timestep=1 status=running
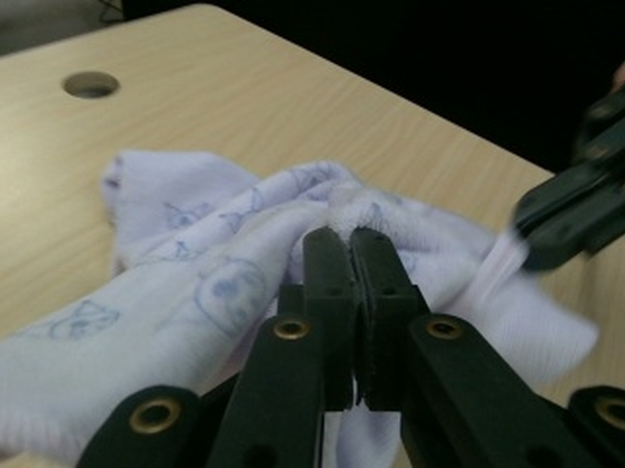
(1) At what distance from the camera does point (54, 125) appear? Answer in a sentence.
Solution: That's 34.9 cm.
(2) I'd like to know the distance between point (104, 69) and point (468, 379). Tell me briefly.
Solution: Just about 46.8 cm.
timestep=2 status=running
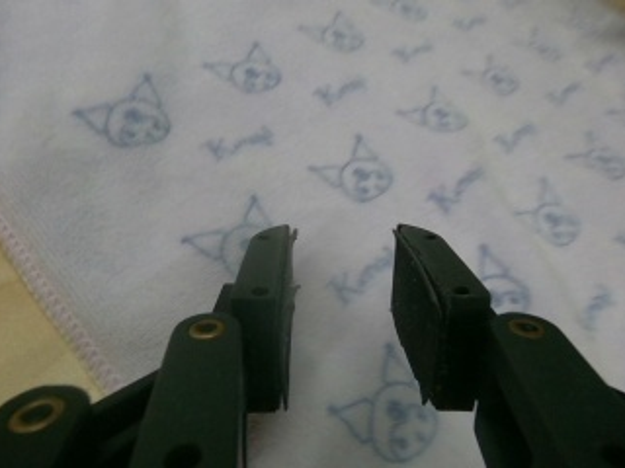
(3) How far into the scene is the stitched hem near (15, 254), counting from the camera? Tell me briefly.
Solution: About 11.2 cm from the camera.
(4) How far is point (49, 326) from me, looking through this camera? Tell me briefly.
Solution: Depth: 10.7 cm.
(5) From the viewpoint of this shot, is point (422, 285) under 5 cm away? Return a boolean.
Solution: False
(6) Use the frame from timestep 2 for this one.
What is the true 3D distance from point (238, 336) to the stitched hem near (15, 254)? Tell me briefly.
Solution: About 8.3 cm.
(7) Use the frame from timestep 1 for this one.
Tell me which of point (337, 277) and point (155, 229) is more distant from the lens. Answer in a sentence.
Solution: Point (155, 229) is the farther one.
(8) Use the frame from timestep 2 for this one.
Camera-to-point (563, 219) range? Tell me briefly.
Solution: Estimated at 18.8 cm.
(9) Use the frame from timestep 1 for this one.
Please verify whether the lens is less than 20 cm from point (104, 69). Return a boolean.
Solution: False
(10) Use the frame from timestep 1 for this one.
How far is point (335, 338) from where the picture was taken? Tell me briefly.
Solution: 7.9 cm or so.
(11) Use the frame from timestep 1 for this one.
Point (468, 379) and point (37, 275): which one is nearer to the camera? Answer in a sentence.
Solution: It looks like point (468, 379) is nearer.
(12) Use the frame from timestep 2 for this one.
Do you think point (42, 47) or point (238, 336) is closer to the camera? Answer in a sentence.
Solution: Point (238, 336) is closer to the camera.
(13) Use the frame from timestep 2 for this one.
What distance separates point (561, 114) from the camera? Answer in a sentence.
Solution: I'd say 23.0 cm.
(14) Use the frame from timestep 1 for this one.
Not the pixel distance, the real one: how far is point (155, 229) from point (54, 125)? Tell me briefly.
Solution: About 16.9 cm.
